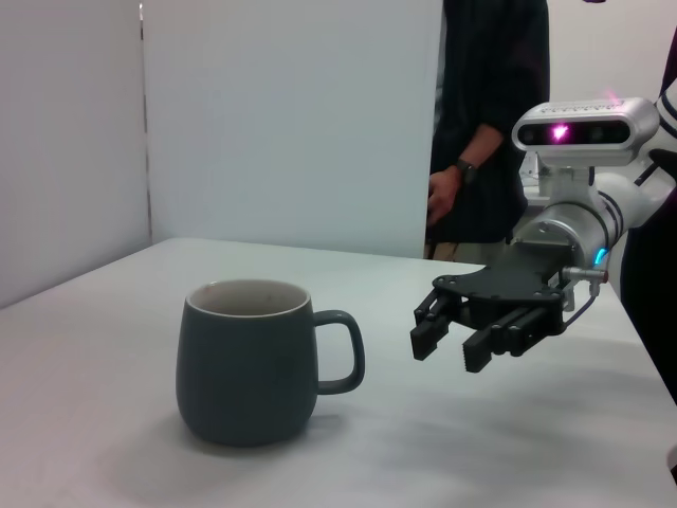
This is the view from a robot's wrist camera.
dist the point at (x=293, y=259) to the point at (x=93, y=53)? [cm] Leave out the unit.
35.2
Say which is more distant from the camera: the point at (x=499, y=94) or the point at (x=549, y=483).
point at (x=499, y=94)
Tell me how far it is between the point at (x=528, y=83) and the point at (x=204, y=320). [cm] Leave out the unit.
91.7
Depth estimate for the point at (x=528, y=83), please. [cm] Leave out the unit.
112.6
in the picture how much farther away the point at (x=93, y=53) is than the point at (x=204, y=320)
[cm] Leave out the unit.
39.2
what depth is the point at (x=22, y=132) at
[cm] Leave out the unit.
66.2
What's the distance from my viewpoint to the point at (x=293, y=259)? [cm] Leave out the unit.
87.2
